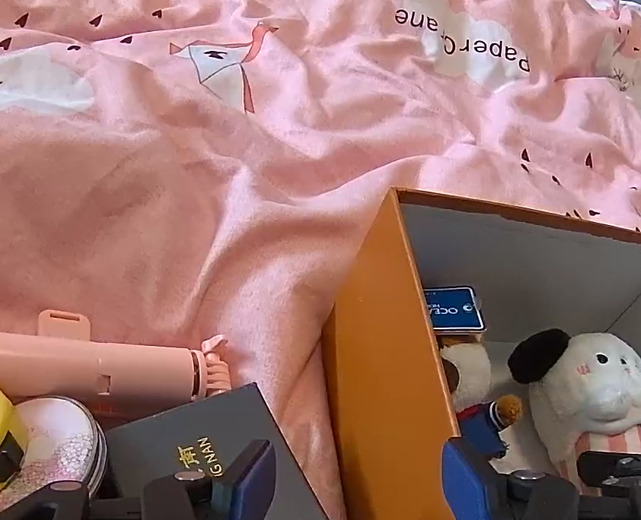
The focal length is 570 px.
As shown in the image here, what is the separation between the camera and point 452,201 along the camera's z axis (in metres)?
0.262

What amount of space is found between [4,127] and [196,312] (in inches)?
5.64

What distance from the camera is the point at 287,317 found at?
293 mm

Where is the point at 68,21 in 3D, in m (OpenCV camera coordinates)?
(-0.226, -0.217, 0.443)

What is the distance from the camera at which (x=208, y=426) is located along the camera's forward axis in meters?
0.225

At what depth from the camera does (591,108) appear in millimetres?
584

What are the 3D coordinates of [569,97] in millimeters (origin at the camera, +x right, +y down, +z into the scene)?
(283, -194, 593)

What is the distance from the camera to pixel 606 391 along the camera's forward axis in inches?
10.58

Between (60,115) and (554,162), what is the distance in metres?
0.420

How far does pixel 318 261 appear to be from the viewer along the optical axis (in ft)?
1.030

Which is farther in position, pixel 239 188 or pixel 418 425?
pixel 239 188

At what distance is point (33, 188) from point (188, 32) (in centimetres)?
27.9

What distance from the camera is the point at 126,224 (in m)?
0.287

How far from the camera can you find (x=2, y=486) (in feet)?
0.572

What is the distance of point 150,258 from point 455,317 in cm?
15.8

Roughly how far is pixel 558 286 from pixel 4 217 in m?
0.308

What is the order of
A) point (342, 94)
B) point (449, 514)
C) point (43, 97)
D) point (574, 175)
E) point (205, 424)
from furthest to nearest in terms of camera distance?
point (574, 175), point (342, 94), point (43, 97), point (205, 424), point (449, 514)

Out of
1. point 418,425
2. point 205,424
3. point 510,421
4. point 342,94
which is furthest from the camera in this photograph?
point 342,94

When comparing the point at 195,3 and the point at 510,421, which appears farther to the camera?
the point at 195,3

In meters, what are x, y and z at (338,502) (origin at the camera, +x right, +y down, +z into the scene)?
(0.007, 0.115, 0.253)

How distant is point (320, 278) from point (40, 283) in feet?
0.487

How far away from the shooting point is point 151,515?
8.2cm
